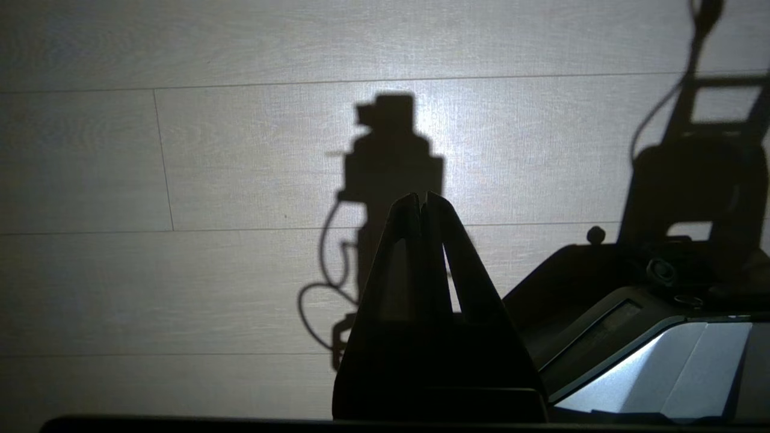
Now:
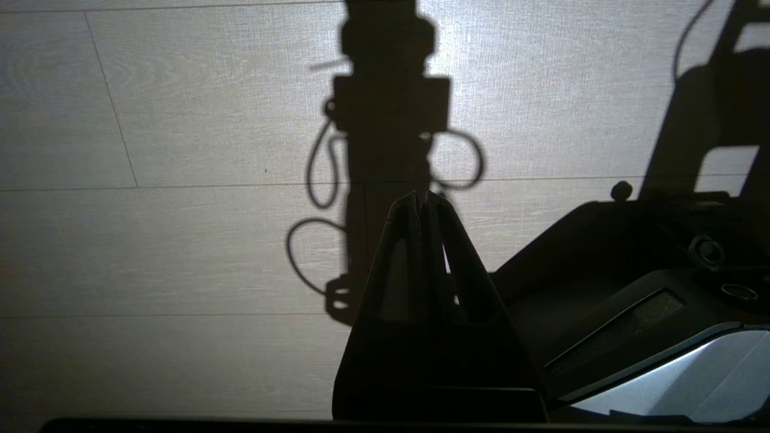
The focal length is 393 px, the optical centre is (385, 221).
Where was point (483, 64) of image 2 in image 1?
[469, 128]
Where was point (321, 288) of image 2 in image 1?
[329, 327]
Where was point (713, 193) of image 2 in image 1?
[677, 236]
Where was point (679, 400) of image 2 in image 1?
[647, 394]
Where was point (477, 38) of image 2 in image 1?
[463, 109]
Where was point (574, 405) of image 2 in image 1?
[557, 405]
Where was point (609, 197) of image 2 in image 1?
[585, 240]
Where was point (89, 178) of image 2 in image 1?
[132, 223]
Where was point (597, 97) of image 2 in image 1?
[565, 154]
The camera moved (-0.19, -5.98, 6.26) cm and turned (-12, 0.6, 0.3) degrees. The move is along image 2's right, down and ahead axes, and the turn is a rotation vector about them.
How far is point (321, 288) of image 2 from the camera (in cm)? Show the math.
In image 1: (329, 327)
Lens distortion: small
Without the rotation = (329, 327) rotated by (12, -0.6, -0.3) degrees = (327, 243)
Disparity in y = 243 − 288 = -45 px
Pixels from centre = 243 − 221 = 22 px
Depth = (focal length × move down − pixels from centre × move ahead) ÷ disparity = (393 × (-5.98) − 22 × 6.26) ÷ (-45) = (-2350.14 − 137.72) ÷ (-45) = -2487.86 ÷ (-45) = 55.3 cm
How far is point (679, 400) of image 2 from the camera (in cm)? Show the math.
In image 1: (647, 394)
Lens distortion: small
Without the rotation = (647, 394) rotated by (12, -0.6, -0.3) degrees = (625, 301)
Disparity in y = 301 − 400 = -99 px
Pixels from centre = 301 − 221 = 80 px
Depth = (focal length × move down − pixels from centre × move ahead) ÷ disparity = (393 × (-5.98) − 80 × 6.26) ÷ (-99) = (-2350.14 − 500.8) ÷ (-99) = -2850.94 ÷ (-99) = 28.8 cm
